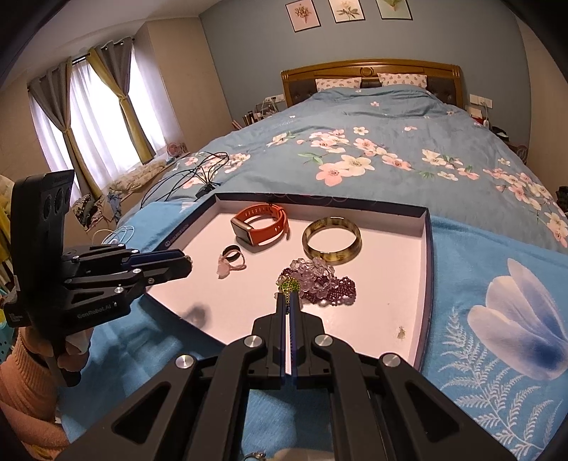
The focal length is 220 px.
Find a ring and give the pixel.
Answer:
(256, 456)

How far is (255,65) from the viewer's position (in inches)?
73.41

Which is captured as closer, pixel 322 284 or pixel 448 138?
pixel 322 284

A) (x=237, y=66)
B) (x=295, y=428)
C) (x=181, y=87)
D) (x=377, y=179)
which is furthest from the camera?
(x=237, y=66)

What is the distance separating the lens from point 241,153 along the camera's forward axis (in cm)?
93.3

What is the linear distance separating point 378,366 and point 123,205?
2294mm

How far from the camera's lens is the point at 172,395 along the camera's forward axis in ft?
0.158

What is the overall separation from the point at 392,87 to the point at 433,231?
177.5 centimetres

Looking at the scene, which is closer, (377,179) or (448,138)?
(377,179)

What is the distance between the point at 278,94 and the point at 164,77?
52.76 inches

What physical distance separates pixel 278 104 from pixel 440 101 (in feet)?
5.685

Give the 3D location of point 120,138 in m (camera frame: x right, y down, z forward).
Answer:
(-1.846, -1.197, 1.693)

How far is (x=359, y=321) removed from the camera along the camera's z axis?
0.156 meters

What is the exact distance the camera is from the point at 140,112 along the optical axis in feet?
5.741

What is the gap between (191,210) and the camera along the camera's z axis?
0.355m

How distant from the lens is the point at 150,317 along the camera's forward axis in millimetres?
204

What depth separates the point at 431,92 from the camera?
1168 mm

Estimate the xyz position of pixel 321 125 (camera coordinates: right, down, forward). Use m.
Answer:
(0.144, -0.480, 0.767)
